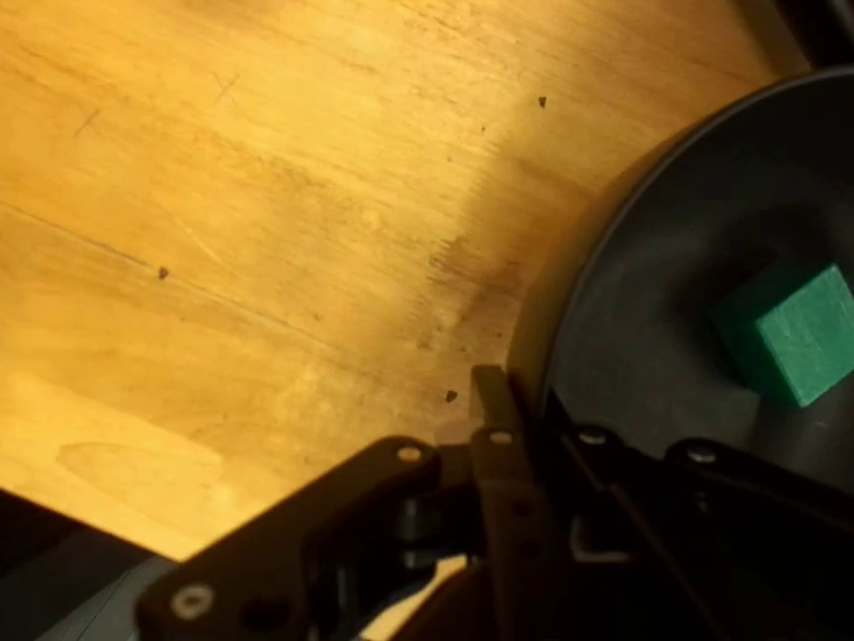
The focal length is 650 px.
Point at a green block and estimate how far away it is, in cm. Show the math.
Pixel: (791, 323)
Edge pixels: (762, 271), (827, 389)
Apparent span = sqrt((827 - 762)^2 + (389 - 271)^2) = 135 px
Physical span: about 4.1 cm
Depth = focal length * physical span / apparent span = 650 * 4.1 / 135 = 19.7 cm
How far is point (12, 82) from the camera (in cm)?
30.3
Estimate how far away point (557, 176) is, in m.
0.29
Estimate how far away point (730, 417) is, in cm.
21.9
